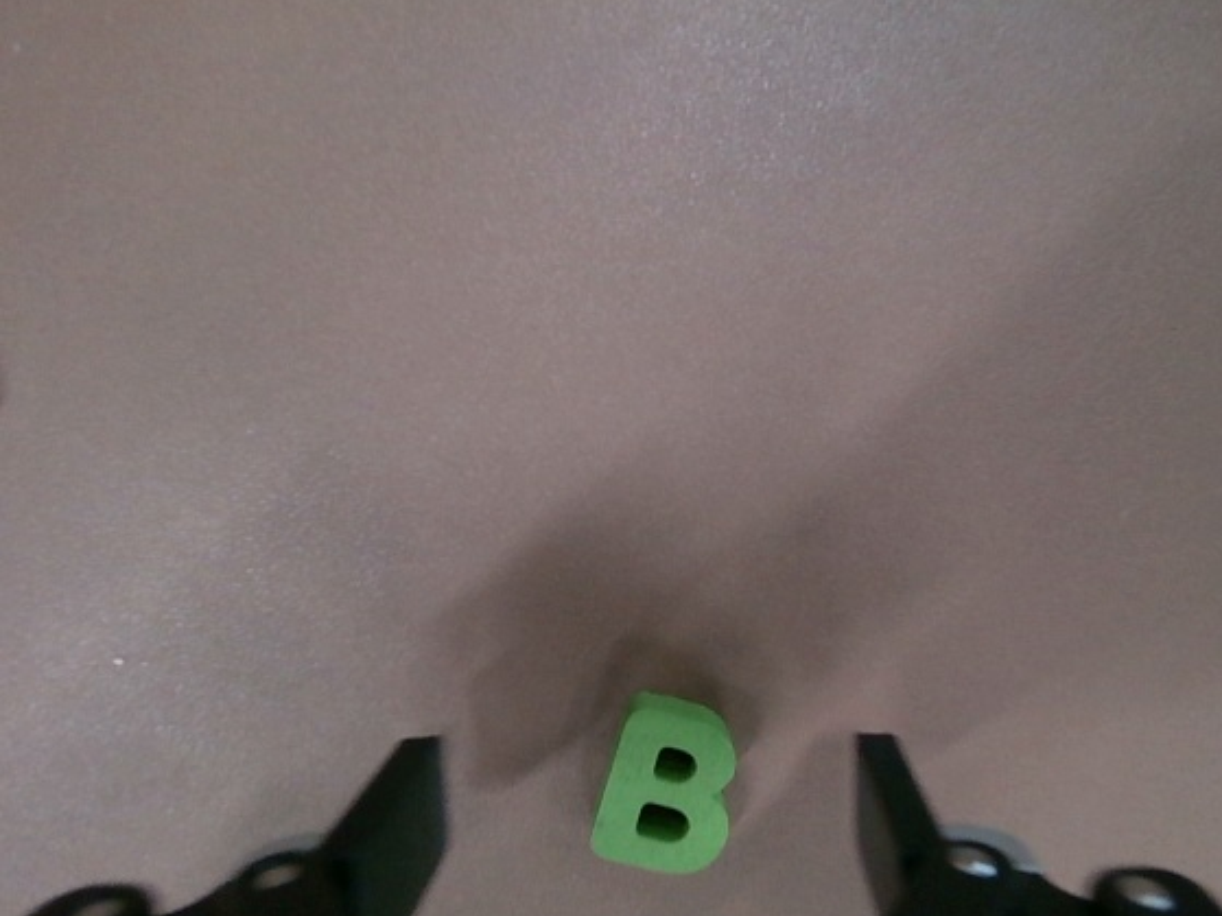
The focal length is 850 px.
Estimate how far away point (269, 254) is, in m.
0.148
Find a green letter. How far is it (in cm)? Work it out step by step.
Pixel: (663, 820)
Opposite edges: (651, 868), (692, 704)
Size in the image = sqrt((692 - 651)^2 + (868 - 704)^2) = 169 px
Real size: about 3.3 cm
Distance from the camera = focal length * real size / size in the image = 850 * 3.3 / 169 = 16.6 cm
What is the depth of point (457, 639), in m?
0.160
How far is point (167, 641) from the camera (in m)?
0.157
